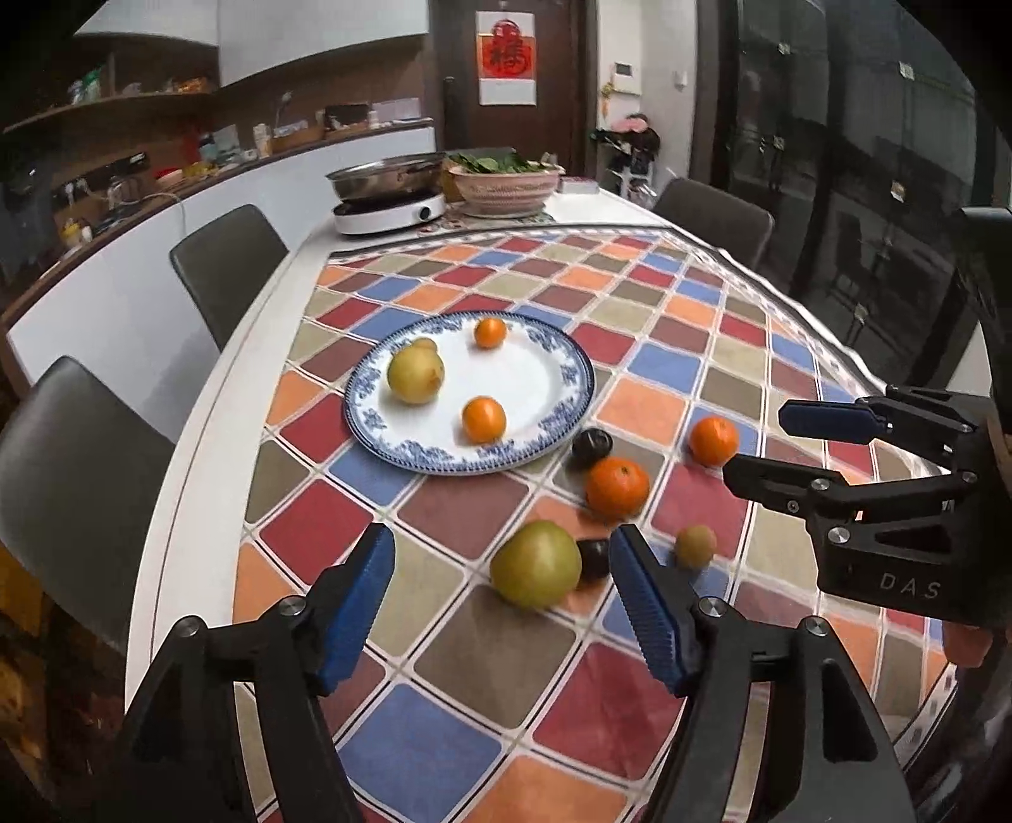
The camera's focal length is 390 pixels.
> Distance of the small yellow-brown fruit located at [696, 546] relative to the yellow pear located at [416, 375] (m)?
About 0.234 metres, straight-line.
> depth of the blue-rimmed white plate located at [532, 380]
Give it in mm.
It's roughly 343 millimetres from the lens.
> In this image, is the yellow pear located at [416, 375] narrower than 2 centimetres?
no
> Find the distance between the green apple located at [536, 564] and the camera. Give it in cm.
Roughly 18.0 centimetres from the viewpoint.
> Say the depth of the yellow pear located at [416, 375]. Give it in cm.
Roughly 29.7 centimetres.
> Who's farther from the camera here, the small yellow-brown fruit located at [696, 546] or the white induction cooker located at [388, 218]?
I think the white induction cooker.
